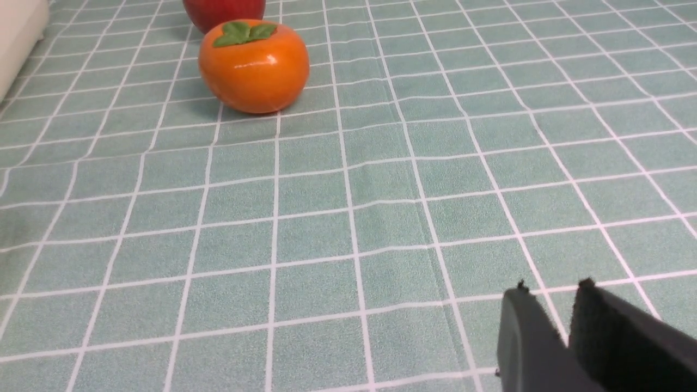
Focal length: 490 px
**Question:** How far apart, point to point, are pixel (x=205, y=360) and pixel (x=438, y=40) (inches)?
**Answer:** About 14.4 in, straight-line.

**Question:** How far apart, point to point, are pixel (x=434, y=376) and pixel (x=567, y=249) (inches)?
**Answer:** About 4.3 in, straight-line.

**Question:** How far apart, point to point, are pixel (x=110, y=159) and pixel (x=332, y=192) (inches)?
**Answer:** About 7.0 in, straight-line.

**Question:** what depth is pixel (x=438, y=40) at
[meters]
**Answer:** 0.477 m from the camera.

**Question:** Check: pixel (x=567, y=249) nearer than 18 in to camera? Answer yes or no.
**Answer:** Yes

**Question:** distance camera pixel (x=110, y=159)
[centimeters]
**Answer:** It's roughly 37.4 cm from the lens.

